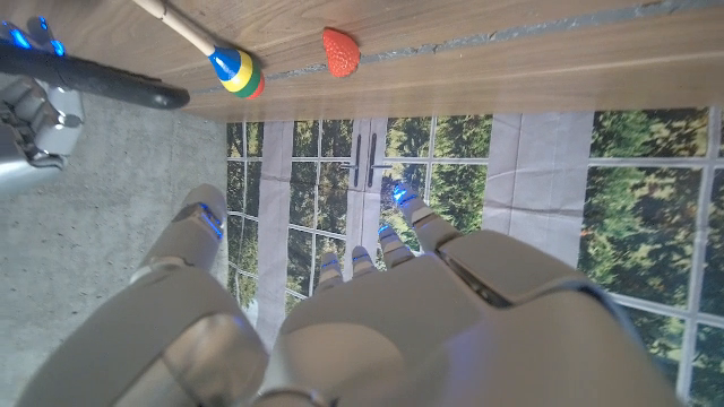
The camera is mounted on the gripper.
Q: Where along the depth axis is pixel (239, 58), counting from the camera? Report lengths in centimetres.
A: 34.6 centimetres, roughly.
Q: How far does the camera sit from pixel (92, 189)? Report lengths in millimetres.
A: It's about 694 millimetres away.
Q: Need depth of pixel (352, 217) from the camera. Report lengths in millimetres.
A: Somewhere near 680 millimetres.
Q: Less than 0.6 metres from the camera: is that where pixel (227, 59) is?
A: yes
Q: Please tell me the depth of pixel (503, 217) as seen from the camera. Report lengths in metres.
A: The camera is 0.484 metres from pixel (503, 217).
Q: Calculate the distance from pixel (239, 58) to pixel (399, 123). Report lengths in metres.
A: About 0.365 metres.
